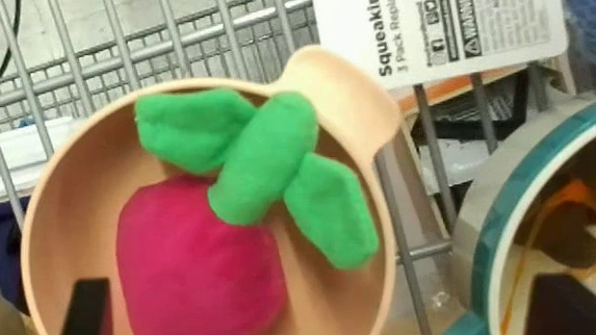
Is point [285, 310] or point [264, 239] the nearer one?
Point [264, 239].
I need the actual distance from the plushie at pixel [198, 277] to point [285, 310], not the on-screen one. Use m.
0.057m.
Where along the depth axis is point [129, 305], counting from the camera? Use m.
0.252m.
I want to know how far point [264, 239] is from point [236, 294]. Use m.
0.020m.
Looking at this photo, what's the depth of the plushie at pixel [198, 277]? Use m.
0.233m.
What's the range from the camera to point [336, 49]? Use m.
0.271m.
Taking depth into account, what's the distance between point [129, 305] and point [336, 49]? Use m.
0.113m.
